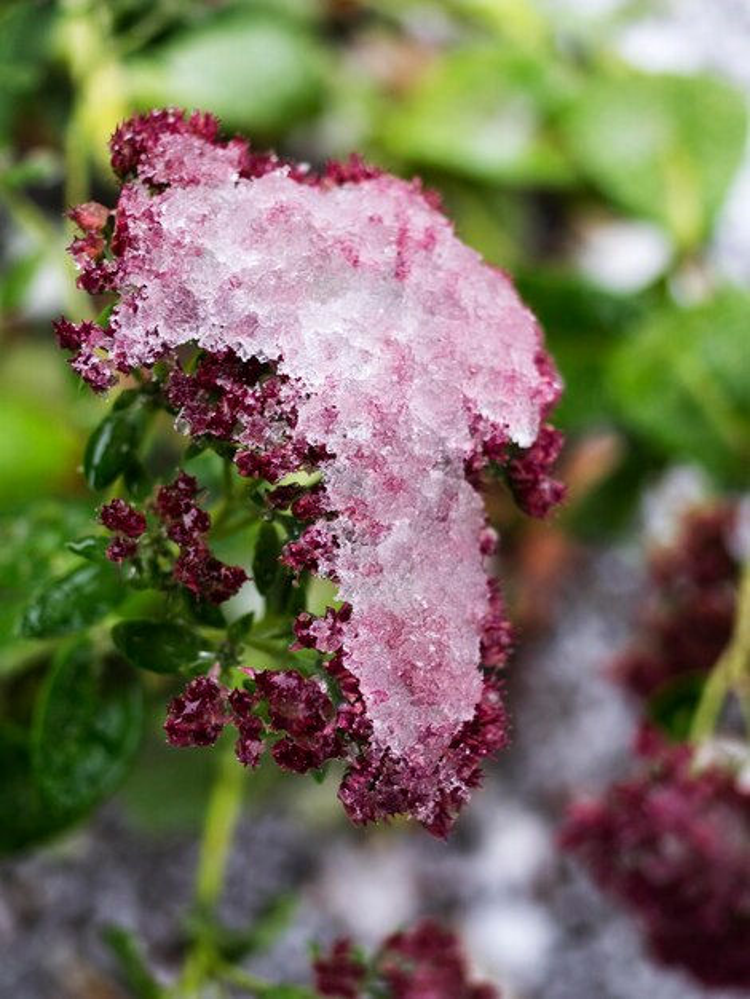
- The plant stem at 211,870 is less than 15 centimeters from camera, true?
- No.
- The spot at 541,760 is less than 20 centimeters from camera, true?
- No.
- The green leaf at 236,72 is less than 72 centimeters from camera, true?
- Yes.
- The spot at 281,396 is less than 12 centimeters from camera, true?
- No.
